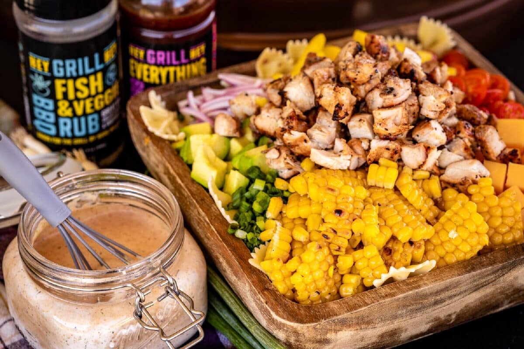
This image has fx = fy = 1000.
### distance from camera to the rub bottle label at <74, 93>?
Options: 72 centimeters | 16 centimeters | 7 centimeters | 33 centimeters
72 centimeters

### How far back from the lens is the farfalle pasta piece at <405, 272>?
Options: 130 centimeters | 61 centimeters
61 centimeters

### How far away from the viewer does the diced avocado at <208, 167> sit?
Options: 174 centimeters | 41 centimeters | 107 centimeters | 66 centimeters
66 centimeters

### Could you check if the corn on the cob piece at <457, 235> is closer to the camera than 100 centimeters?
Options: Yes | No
Yes

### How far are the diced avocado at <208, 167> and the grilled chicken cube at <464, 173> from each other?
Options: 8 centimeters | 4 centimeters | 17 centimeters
17 centimeters

